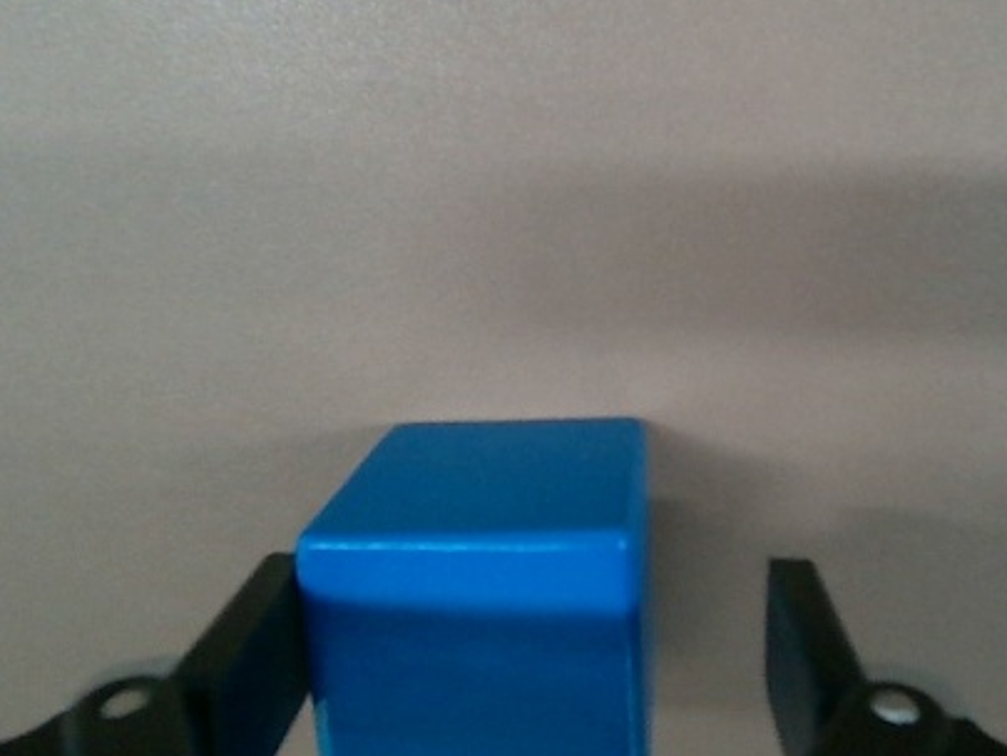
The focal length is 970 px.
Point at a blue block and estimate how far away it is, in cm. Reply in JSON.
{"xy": [471, 573], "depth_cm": 13.5}
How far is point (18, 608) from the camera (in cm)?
19.1
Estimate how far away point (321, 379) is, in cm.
17.9
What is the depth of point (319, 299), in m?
0.177
